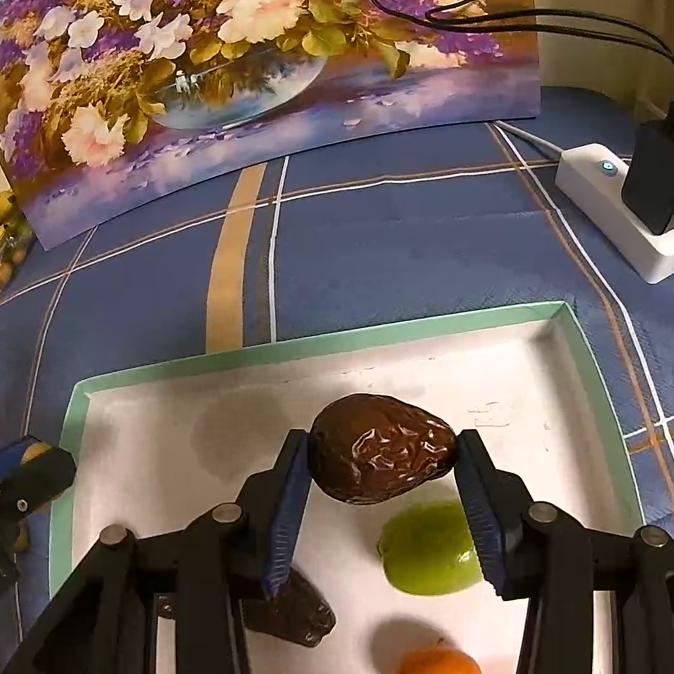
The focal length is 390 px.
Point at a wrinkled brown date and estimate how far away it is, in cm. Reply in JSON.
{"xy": [382, 449], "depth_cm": 10.2}
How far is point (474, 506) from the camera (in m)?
0.090
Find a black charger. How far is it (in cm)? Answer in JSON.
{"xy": [669, 176], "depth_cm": 15.8}
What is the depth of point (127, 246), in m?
0.298
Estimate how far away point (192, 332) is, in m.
0.228
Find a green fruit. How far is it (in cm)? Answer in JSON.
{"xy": [428, 548], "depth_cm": 12.1}
